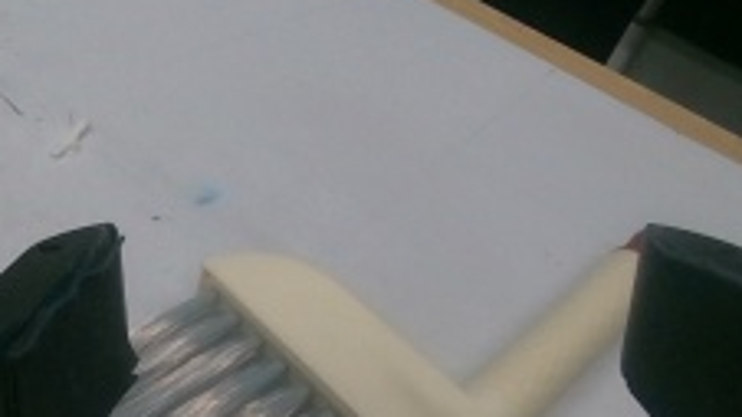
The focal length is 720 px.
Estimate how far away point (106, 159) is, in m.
0.26
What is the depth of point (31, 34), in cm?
30.4
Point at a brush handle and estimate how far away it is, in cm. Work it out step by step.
Pixel: (569, 336)
Endpoints: (545, 312), (590, 360)
Size in the image = √((590 - 545)² + (360 - 312)²) = 66 px
Physical size ≈ 2.2 cm
Depth = focal length · physical size / size in the image = 720 · 2.2 / 66 = 24.0 cm
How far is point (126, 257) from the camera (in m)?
0.22
